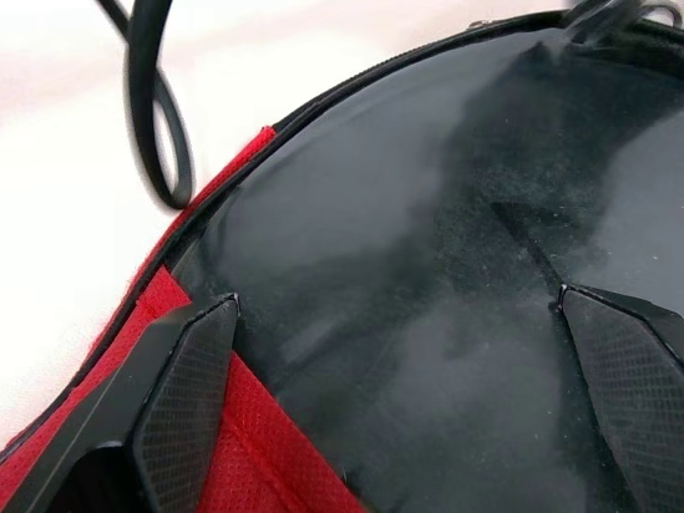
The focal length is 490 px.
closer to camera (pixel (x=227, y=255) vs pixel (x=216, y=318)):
pixel (x=216, y=318)
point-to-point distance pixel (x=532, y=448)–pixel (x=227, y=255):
7.5 cm
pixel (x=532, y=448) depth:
8.8 cm
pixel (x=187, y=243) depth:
11.7 cm
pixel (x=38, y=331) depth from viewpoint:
12.9 cm
